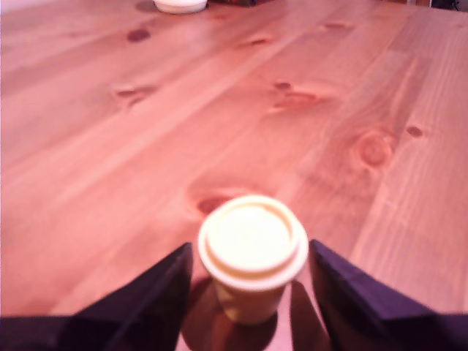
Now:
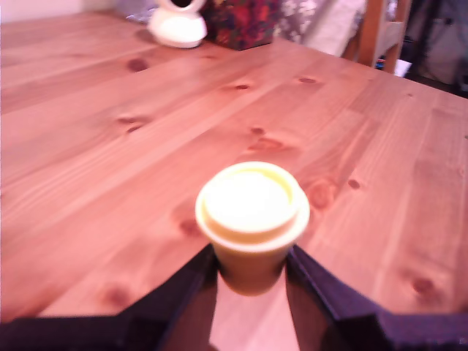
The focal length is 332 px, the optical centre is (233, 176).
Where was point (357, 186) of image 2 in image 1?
[419, 133]
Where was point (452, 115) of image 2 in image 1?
out of view
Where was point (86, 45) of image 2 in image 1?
[82, 24]
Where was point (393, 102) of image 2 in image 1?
[441, 35]
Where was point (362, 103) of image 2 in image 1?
[404, 41]
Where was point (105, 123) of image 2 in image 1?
[104, 98]
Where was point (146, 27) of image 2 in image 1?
out of view
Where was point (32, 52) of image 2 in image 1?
[24, 37]
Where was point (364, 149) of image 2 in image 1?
[418, 90]
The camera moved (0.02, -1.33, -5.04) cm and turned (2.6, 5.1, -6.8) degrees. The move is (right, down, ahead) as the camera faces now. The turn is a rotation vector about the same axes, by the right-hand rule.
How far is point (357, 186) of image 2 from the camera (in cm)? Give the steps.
In image 1: (419, 133)
Lens distortion: small
Without the rotation = (419, 133) rotated by (-2.6, -5.1, 6.8) degrees = (384, 169)
Parallax in x = 384 − 357 = 27 px
Pixels from centre = 384 − 233 = 151 px
Depth = (focal length × move right − pixels from centre × move ahead) ÷ parallax = (332 × 0.02 − 151 × (-5.04)) ÷ 27 = (6.64 − (-761.04)) ÷ 27 = 767.68 ÷ 27 = 28.4 cm
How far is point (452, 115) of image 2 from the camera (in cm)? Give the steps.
In image 1: out of view, so can't triangulate
Depth ≈ 44.5 cm
